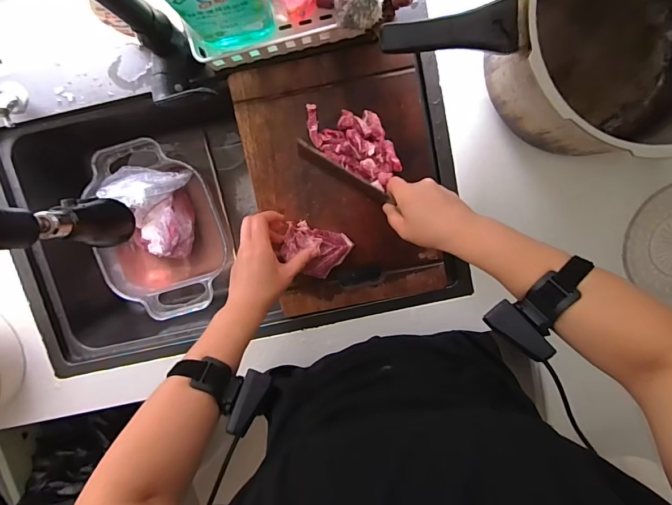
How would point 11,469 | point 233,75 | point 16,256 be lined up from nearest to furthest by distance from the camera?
point 233,75 → point 16,256 → point 11,469

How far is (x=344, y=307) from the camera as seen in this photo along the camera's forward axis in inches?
23.96

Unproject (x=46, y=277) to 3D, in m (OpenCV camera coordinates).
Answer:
(-0.470, 0.040, 0.623)

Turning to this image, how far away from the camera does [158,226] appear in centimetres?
71.1

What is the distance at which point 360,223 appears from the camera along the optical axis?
0.581 metres

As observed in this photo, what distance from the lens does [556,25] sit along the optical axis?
52.9 centimetres

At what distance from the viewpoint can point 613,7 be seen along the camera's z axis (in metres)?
0.508

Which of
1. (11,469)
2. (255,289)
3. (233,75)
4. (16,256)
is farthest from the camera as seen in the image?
(11,469)

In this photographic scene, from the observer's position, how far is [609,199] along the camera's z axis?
57.2 centimetres

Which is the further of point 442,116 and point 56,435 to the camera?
point 56,435

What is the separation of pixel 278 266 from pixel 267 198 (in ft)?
0.410

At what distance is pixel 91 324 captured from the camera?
73.0 cm

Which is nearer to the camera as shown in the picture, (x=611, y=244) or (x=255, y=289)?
(x=255, y=289)

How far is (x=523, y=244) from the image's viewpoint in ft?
1.333

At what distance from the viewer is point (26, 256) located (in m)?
0.602

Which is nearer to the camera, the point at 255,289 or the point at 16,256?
the point at 255,289

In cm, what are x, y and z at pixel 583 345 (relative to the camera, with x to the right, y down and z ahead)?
(24.5, 9.1, 38.0)

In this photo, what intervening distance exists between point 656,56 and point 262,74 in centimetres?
54.2

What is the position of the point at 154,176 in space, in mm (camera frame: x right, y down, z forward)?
(-315, -131, 668)

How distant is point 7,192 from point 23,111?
0.423 feet

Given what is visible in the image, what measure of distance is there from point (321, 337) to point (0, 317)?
19.91 inches

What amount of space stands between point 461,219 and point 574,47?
1.069ft

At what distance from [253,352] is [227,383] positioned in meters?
0.178
